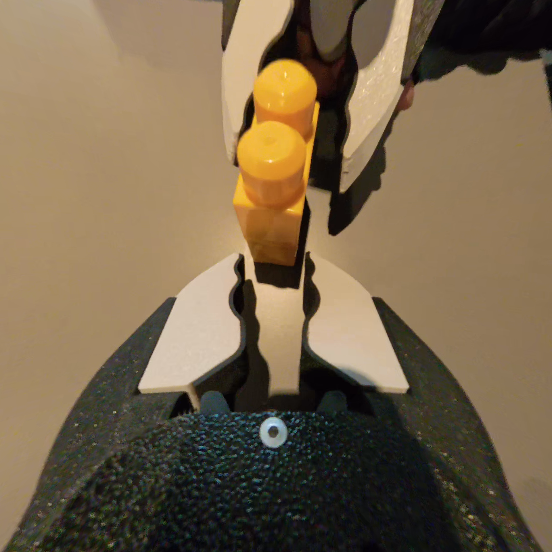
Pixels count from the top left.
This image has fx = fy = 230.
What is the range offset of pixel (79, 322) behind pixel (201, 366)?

9.8 cm

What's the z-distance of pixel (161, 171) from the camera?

19.8 cm

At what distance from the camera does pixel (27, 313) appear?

16.7 cm

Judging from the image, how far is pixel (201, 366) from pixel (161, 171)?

19.0 cm

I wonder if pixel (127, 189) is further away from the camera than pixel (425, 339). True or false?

true

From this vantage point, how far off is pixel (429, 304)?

16.4 cm

